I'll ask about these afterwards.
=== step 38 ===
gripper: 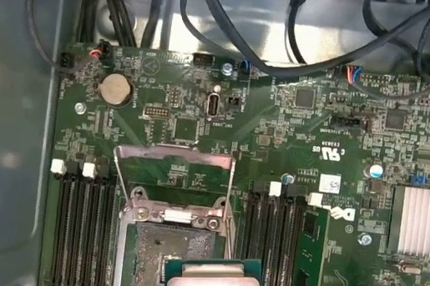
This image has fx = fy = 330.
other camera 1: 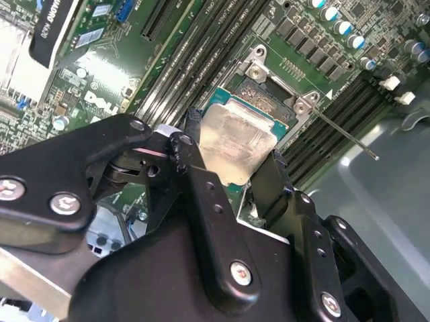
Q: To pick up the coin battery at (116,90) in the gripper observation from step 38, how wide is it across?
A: 22 mm
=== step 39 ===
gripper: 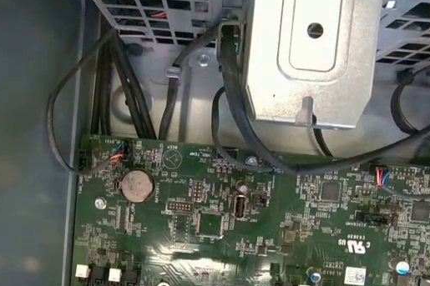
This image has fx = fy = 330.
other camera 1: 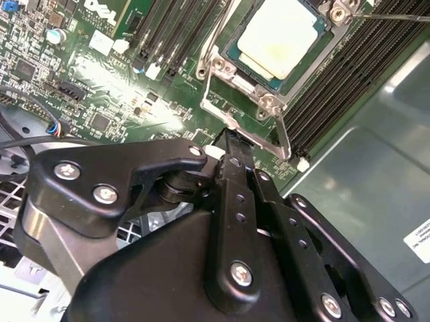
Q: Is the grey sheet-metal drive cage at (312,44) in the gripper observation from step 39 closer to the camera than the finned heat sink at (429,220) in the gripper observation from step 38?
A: yes
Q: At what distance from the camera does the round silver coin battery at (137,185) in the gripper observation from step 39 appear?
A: 208 mm
